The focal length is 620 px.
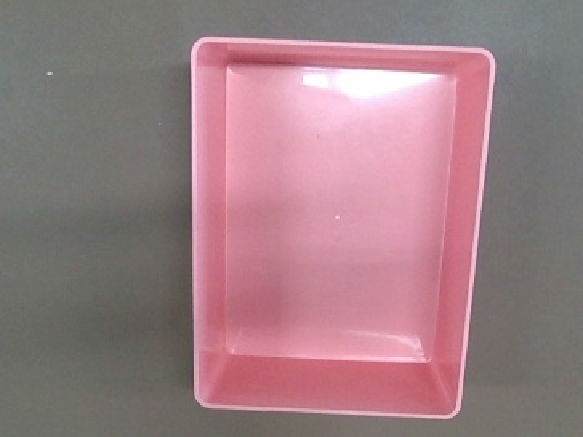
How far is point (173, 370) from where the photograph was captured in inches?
25.87

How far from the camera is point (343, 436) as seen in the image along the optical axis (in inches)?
25.86

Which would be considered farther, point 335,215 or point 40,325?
point 40,325

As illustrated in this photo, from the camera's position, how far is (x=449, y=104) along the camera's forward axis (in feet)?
1.92

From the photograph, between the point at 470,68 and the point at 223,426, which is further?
the point at 223,426

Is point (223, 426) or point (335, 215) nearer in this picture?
point (335, 215)

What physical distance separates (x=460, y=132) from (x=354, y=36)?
0.13 m

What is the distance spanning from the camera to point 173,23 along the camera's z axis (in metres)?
0.59

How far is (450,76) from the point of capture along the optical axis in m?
0.58

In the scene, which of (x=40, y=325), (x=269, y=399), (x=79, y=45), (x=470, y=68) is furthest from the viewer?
(x=40, y=325)

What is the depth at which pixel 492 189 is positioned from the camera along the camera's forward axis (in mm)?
596

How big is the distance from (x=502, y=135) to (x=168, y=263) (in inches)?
13.84

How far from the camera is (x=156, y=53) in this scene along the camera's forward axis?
0.60 metres

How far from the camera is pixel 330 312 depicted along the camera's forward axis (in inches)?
24.87

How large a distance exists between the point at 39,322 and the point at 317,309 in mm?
293

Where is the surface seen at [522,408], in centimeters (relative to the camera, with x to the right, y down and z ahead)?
(24.7, 20.3, 63.6)

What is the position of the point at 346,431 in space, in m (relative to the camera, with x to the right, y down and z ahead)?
(0.060, 0.231, 0.655)

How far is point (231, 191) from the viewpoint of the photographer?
0.62 metres

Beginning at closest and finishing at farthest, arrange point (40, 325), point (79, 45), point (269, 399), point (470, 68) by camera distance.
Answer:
1. point (470, 68)
2. point (269, 399)
3. point (79, 45)
4. point (40, 325)

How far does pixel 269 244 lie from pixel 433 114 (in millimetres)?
203

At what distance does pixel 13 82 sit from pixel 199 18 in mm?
190

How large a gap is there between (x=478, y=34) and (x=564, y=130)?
0.12 meters

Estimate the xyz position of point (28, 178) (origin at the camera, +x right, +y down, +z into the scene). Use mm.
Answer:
(-260, -39, 630)
